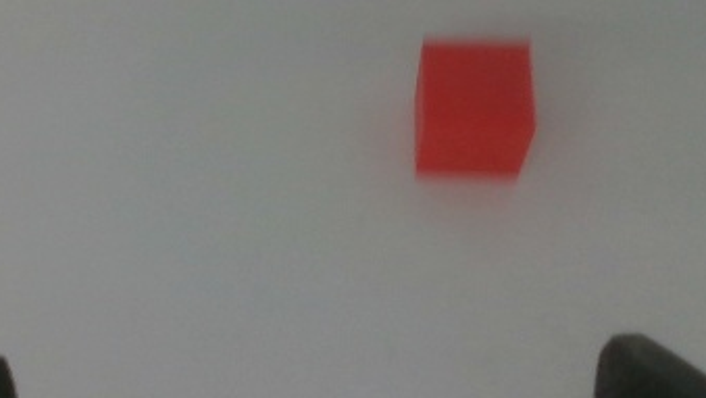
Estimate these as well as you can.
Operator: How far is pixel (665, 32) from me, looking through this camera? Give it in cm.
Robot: 54.4cm
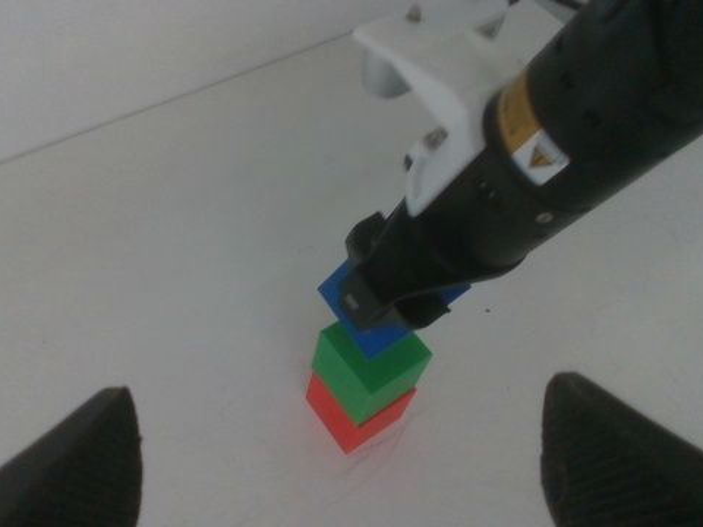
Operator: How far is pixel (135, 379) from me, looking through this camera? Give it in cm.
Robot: 49.8cm
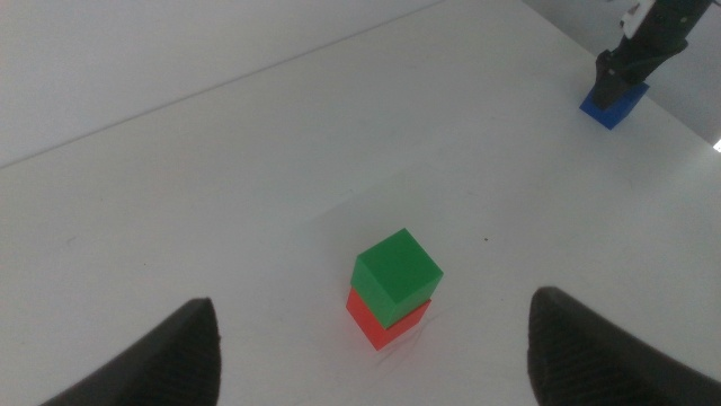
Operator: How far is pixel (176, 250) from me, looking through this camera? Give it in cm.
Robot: 52.7cm
